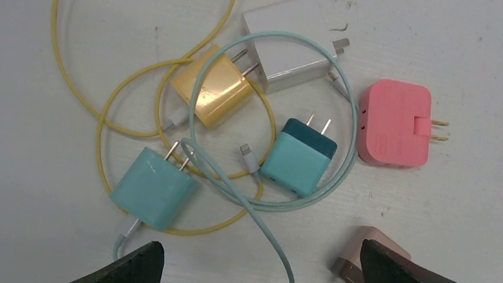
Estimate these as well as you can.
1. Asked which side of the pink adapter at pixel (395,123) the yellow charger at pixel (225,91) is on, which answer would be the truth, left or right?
Left.
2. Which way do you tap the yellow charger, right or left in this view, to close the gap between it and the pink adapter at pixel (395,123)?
Right.
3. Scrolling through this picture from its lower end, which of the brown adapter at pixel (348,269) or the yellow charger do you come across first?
The brown adapter.
